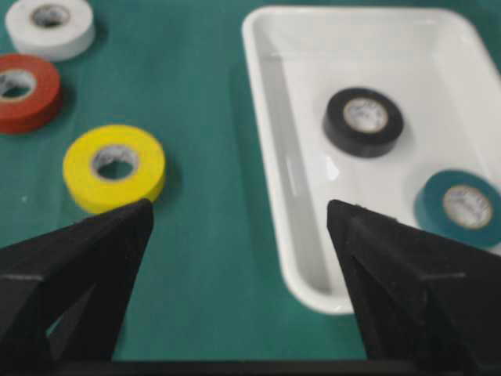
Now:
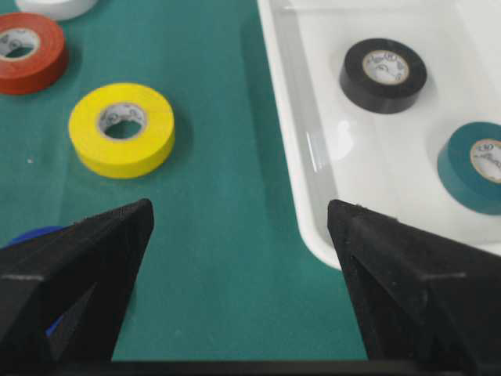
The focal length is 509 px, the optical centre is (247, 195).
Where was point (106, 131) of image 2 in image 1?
[99, 172]
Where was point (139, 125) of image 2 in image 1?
[131, 166]
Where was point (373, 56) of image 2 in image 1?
[354, 103]
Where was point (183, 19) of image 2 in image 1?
[174, 63]
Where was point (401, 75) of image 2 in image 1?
[380, 123]
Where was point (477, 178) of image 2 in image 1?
[451, 222]
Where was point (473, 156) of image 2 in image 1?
[447, 201]
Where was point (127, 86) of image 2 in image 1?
[120, 128]
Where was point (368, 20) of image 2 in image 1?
[349, 69]
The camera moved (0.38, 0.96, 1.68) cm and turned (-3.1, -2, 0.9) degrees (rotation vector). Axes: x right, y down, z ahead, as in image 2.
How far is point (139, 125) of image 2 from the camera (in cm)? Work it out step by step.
Same point in image 1: (131, 166)
Lens distortion: small
Corrected for the turn = (131, 166) rotated by (3.1, 2, -0.9) degrees = (148, 140)
Parallax in y = 140 - 125 = 15 px
Pixels from centre = 140 - 195 = -55 px
Depth = (focal length × move down - pixels from centre × move ahead) / parallax = (509 × 0.96 - (-55) × 1.68) / 15 = (488.64 - (-92.4)) / 15 = 581.04 / 15 = 38.7 cm
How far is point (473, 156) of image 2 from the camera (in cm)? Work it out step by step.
Same point in image 1: (447, 201)
Lens distortion: small
Corrected for the turn = (447, 201) rotated by (3.1, 2, -0.9) degrees = (468, 170)
Parallax in y = 170 - 156 = 14 px
Pixels from centre = 170 - 195 = -25 px
Depth = (focal length × move down - pixels from centre × move ahead) / parallax = (509 × 0.96 - (-25) × 1.68) / 14 = (488.64 - (-42)) / 14 = 530.64 / 14 = 37.9 cm
